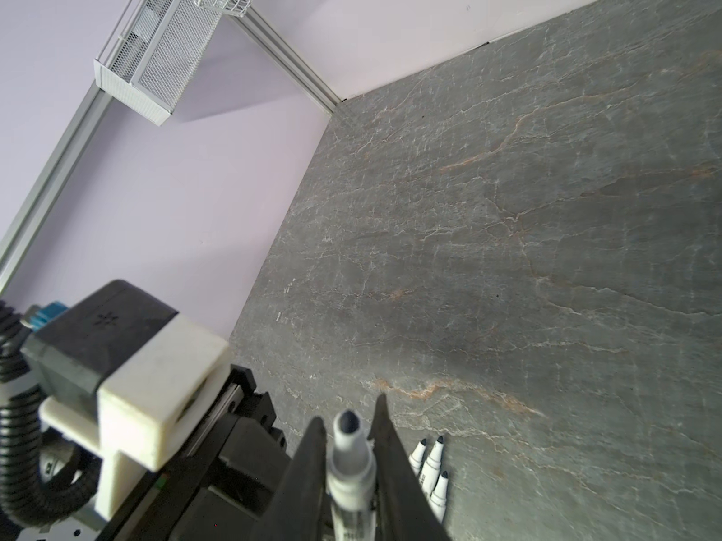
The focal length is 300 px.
| pixel (278,51) distance from lens | 25.7 in. |
| pixel (72,156) rearward offset from pixel (491,214) | 6.0 in. |
| greater camera distance (pixel (179,52), pixel (182,246)) | Pixel (182,246). |
| pixel (420,346) camera range | 13.1 in. |
| Euclidean distance pixel (278,51) to pixel (72,156) | 17.4 in. |
